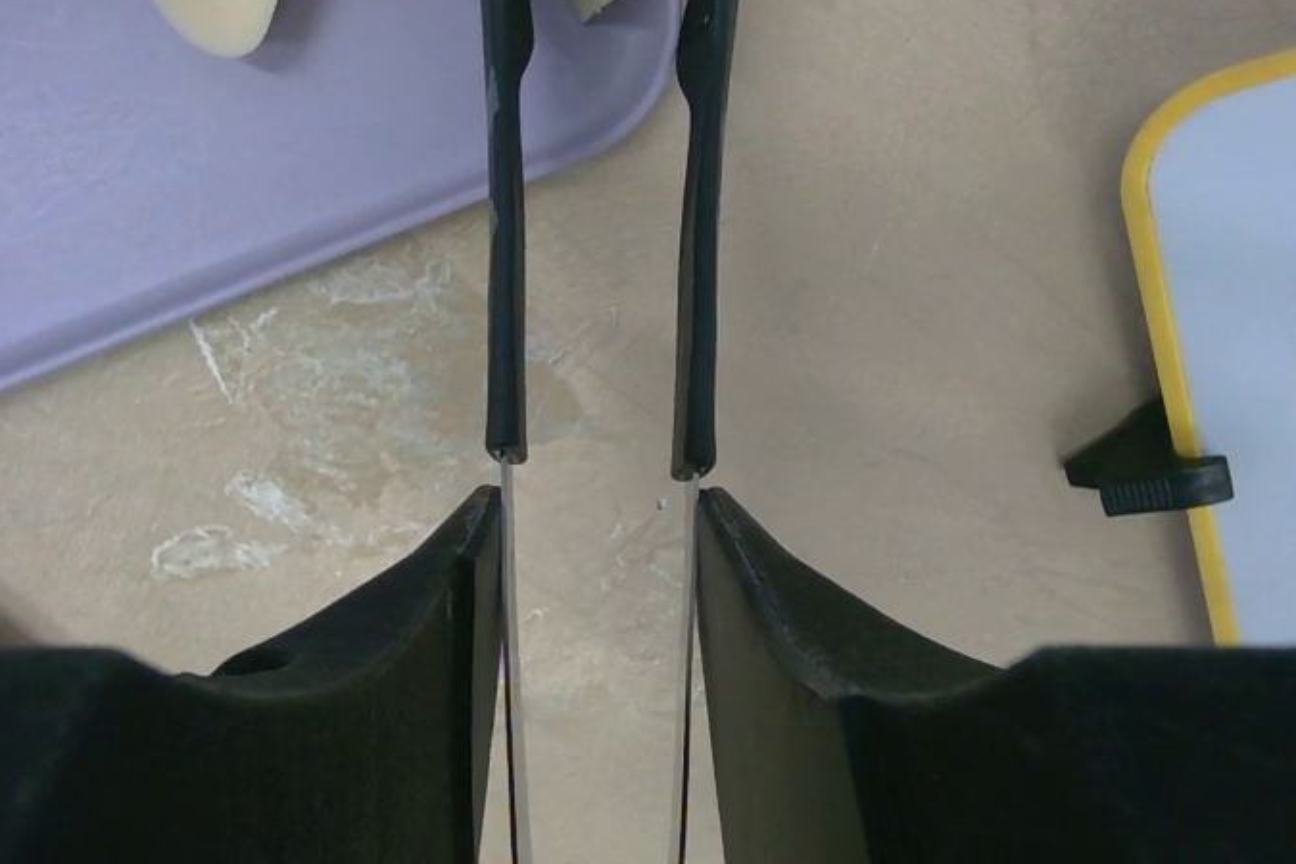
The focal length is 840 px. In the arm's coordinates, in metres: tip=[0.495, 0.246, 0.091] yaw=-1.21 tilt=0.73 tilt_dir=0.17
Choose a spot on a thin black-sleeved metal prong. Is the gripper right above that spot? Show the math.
Thin black-sleeved metal prong: pixel (507, 446)
Where the gripper would land: (556, 424)
Offset right in the image ≈ -0.018 m
Offset up in the image ≈ 0.013 m (as if seen from straight overhead; perspective puts the point's pixel below the landing spot)
Image right, in the arm's axes = (cos(yaw), sin(yaw)) = (cos(-1.21), sin(-1.21)) = (0.353, -0.936)
Image up, in the arm's axes = (-sin(yaw), cos(yaw)) = (0.936, 0.353)
Move = offset right × image right + offset up × image up = -0.018 × (0.353, -0.936) + 0.013 × (0.936, 0.353) = (0.006, 0.021) m
Target = tip + move = (0.495, 0.246) + (0.006, 0.021) = (0.501, 0.267) m
Distance to move = √(0.006² + 0.021²) = 0.022 m
Lined up (within 0.02 m)? 0.022 ≥ 0.02, so no
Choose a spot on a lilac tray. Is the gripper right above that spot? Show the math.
Lilac tray: pixel (60, 177)
Where the gripper would land: (556, 424)
Offset right in the image ≈ -0.112 m
Offset up in the image ≈ 0.060 m
Image right, in the arm's axes = (cos(yaw), sin(yaw)) = (cos(-1.21), sin(-1.21)) = (0.353, -0.936)
Image up, in the arm's axes = (-sin(yaw), cos(yaw)) = (0.936, 0.353)
Move = offset right × image right + offset up × image up = -0.112 × (0.353, -0.936) + 0.060 × (0.936, 0.353) = (0.017, 0.126) m
Target = tip + move = (0.495, 0.246) + (0.017, 0.126) = (0.512, 0.372) m
Distance to move = √(0.017² + 0.126²) = 0.127 m
Lined up (within 0.02 m)? 0.127 ≥ 0.02, so no
